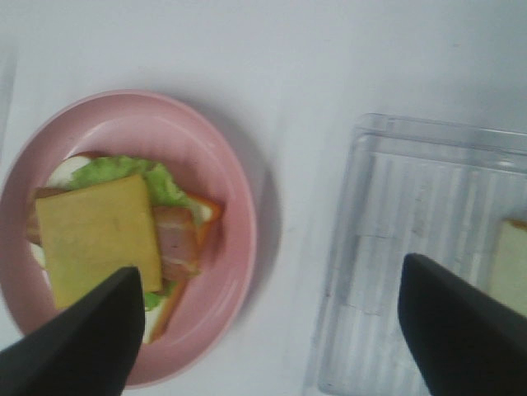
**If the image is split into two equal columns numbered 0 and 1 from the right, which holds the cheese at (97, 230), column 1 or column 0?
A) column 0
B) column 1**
B

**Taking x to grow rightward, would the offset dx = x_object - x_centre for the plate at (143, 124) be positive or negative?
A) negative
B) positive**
A

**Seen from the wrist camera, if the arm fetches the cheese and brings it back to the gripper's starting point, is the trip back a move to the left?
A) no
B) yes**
A

